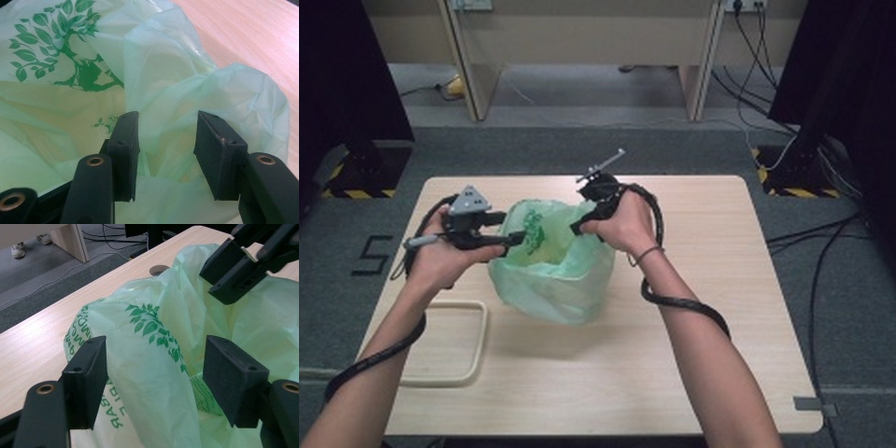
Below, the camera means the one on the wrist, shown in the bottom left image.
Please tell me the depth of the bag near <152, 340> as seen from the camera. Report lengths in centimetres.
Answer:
11.9 centimetres.
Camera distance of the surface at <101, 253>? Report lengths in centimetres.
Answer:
176.3 centimetres.
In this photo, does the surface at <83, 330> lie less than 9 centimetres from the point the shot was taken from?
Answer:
No.
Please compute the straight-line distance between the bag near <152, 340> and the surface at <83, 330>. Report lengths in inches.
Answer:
2.7 inches.
